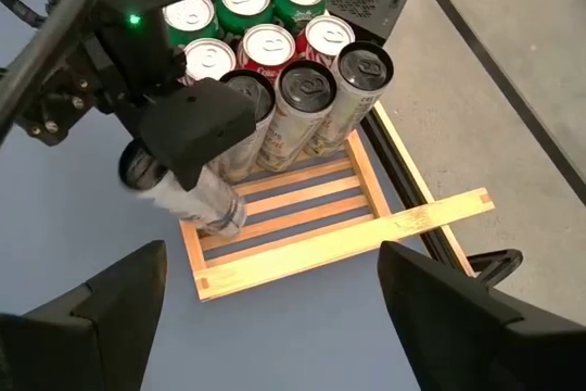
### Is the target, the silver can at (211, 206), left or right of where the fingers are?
Left.

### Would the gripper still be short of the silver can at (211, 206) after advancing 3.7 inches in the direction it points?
Yes.

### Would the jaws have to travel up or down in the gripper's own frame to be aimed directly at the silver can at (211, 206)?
Down.

